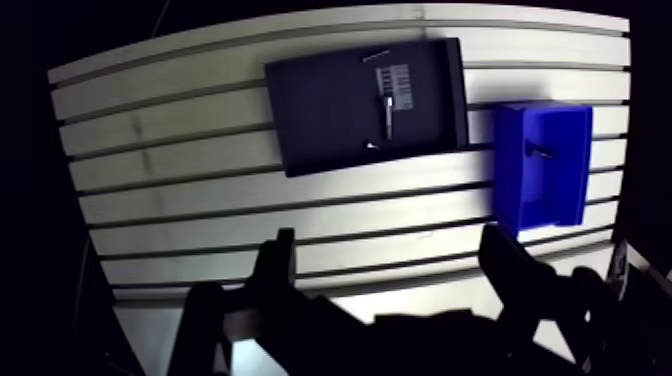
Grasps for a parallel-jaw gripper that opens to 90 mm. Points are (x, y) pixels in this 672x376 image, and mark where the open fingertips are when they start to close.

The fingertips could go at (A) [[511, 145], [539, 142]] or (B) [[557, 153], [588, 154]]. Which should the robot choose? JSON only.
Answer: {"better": "B", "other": "too_narrow"}

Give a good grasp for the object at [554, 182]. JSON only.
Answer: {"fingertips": [[530, 165], [531, 132]]}

